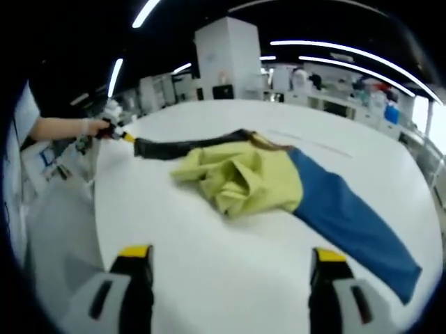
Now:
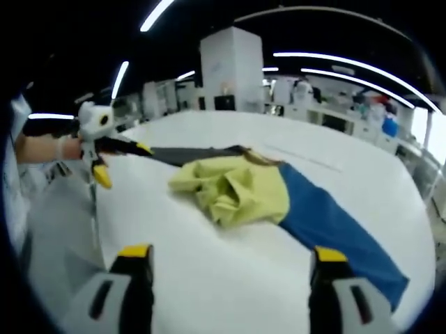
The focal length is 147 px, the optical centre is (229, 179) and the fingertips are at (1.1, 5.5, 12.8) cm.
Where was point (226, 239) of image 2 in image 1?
[234, 230]
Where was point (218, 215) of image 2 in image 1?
[225, 205]
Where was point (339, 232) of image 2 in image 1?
[354, 220]
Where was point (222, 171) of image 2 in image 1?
[228, 156]
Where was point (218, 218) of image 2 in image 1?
[226, 209]
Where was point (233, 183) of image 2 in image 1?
[241, 169]
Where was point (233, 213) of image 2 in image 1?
[242, 202]
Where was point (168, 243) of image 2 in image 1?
[171, 238]
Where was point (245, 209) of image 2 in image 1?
[255, 198]
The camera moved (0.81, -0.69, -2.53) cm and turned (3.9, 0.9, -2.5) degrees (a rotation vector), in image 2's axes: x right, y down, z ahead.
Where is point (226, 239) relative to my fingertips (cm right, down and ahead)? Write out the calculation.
In image 1: (234, 230)
Lens distortion: small
Without the rotation = (234, 230) rotated by (-3.9, -0.9, 2.5) degrees = (229, 242)
Parallax in x = 229 - 226 = 3 px, too small to triangulate
Depth ≈ 21.3 cm
Right of the camera ≈ -0.5 cm
Down from the camera ≈ 9.2 cm
From the fingertips = (right, down, depth) - fingertips = (-0.5, 9.2, 21.3) - (1.1, 5.5, 12.8) = (-1.6, 3.7, 8.5) cm
Would closing now pinch that exact spot? no
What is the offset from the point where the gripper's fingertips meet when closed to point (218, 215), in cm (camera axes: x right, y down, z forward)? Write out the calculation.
In image 1: (225, 205)
Lens distortion: small
Without the rotation = (225, 205) rotated by (-3.9, -0.9, 2.5) degrees = (221, 215)
Parallax in x = 221 - 218 = 3 px, too small to triangulate
Depth ≈ 22.6 cm
Right of the camera ≈ -1.7 cm
Down from the camera ≈ 5.7 cm
From the fingertips = (right, down, depth) - fingertips = (-1.7, 5.7, 22.6) - (1.1, 5.5, 12.8) = (-2.8, 0.2, 9.8) cm
Would closing now pinch that exact spot? no
